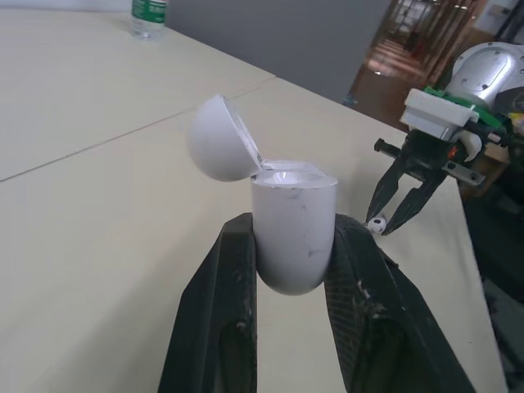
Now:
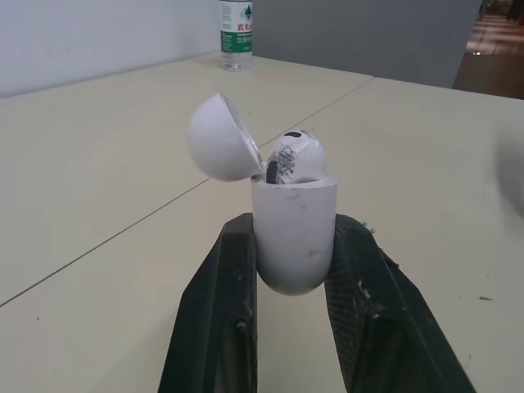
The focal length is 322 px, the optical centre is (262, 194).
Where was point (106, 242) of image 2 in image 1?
out of view
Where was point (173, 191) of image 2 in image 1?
[49, 151]
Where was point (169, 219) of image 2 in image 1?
[40, 179]
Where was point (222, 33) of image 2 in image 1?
out of view
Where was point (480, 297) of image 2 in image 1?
hidden
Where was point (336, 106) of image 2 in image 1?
[235, 96]
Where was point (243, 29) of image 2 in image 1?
out of view
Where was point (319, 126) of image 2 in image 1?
hidden
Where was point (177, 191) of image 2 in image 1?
[53, 152]
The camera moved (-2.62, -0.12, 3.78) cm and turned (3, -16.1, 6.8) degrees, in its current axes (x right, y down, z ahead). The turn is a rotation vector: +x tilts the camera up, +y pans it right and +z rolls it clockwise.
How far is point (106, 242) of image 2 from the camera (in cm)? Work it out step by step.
Match in image 1: out of view, so can't triangulate
Depth by eye ≈ 22.9 cm
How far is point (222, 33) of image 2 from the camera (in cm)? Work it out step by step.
Match in image 1: out of view, so can't triangulate
Depth by eye ≈ 63.9 cm
